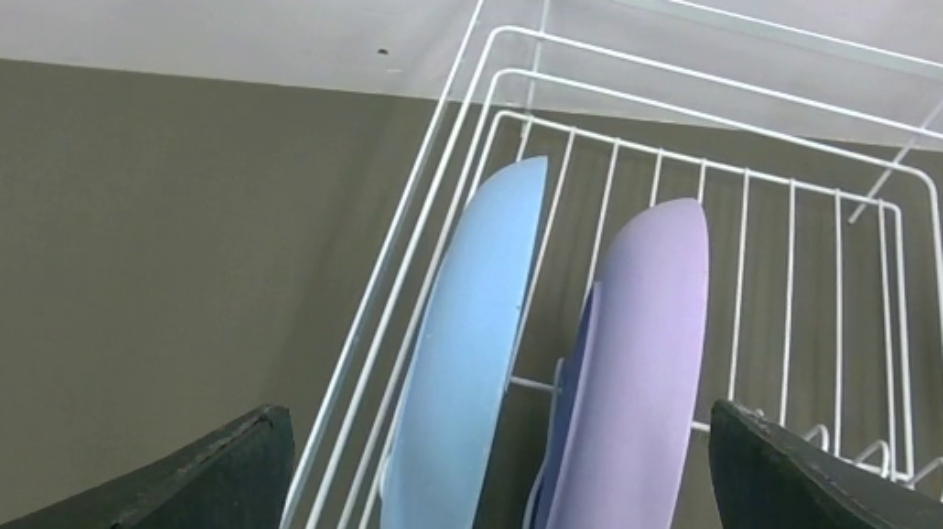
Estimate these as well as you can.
If this photo were rotated 180 degrees, would the dish rack at pixel (722, 17) end up left of centre?
Yes

Sliding the dish rack at pixel (722, 17) straight sideways out of the frame, which way is the shorter trip, right or left?
Right

